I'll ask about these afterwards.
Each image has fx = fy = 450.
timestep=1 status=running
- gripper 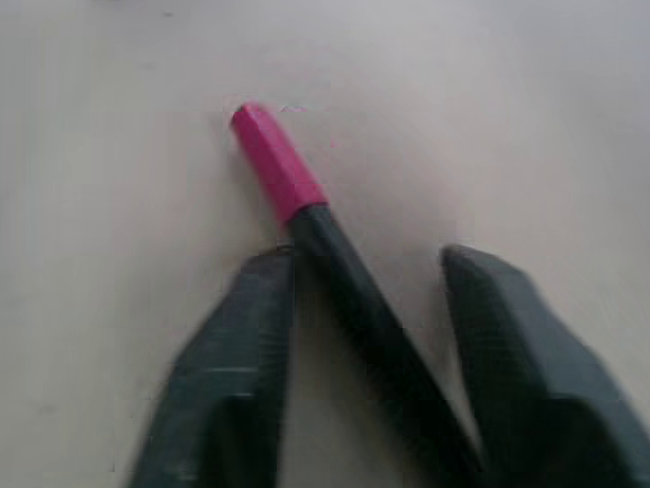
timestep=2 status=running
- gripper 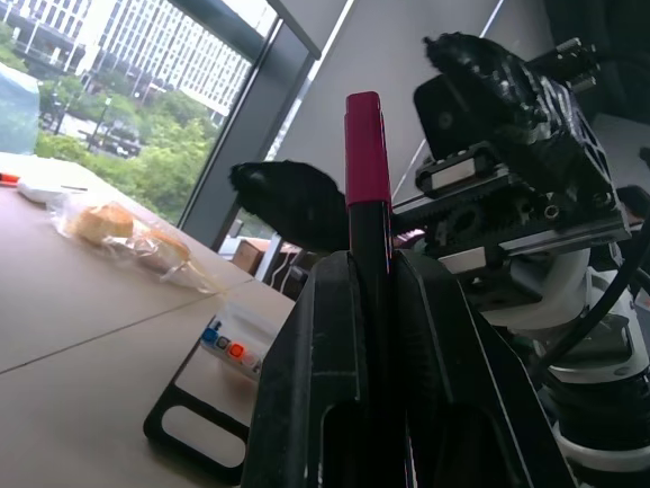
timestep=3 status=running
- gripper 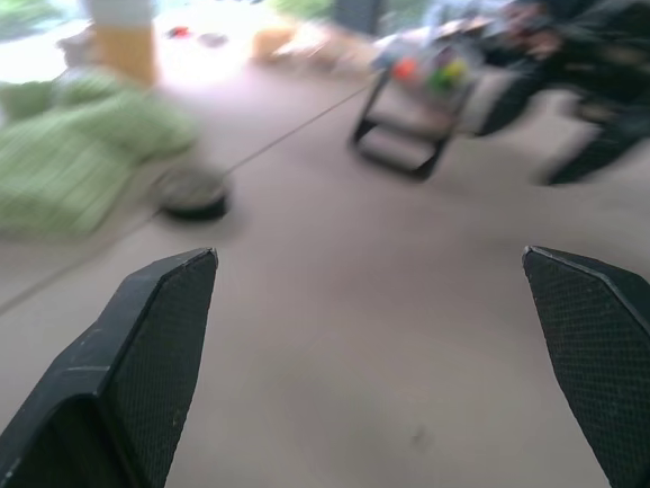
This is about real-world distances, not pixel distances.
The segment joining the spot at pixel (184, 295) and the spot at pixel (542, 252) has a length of 2.9 inches.
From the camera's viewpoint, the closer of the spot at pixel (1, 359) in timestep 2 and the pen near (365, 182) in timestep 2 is the pen near (365, 182) in timestep 2.
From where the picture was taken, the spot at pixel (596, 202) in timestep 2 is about 5.4 inches away.
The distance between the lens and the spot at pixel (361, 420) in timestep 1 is 3.3 inches.
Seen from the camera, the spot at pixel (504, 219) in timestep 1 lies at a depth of 4.3 inches.
